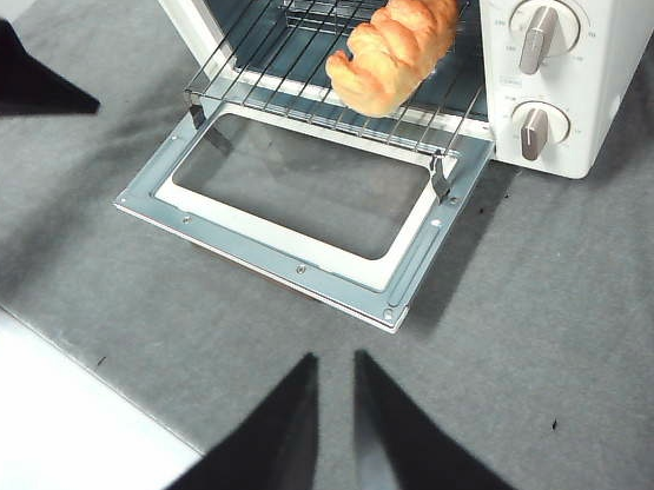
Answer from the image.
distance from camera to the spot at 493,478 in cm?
7.2 centimeters
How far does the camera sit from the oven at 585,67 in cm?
28.7 centimeters
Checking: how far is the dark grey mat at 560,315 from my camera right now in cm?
35.4 centimeters
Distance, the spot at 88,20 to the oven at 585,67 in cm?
68.7 centimeters
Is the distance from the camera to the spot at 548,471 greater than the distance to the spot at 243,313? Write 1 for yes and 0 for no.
0
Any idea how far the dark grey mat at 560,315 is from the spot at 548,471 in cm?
10.0 centimeters
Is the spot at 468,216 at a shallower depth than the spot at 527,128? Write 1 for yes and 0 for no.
0
